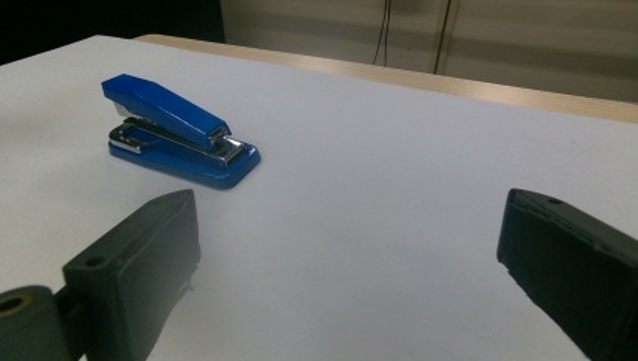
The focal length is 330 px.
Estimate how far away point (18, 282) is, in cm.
18.6
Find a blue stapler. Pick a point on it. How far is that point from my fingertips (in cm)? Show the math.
Where the fingertips would meet: at (344, 199), depth ≈ 11.2 cm
Blue stapler: at (172, 137), depth ≈ 25.7 cm
Ahead = object depth − fingertip depth = 25.7 − 11.2 = 14.5 cm
Right of the fingertips ≈ -12.4 cm
Down from the fingertips ≈ -4.0 cm
Total distance = √(ahead² + right² + down²) = √(14.5² + (-12.4)² + (-4.0)²) = 19.5 cm
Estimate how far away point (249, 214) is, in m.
0.22
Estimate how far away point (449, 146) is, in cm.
27.7
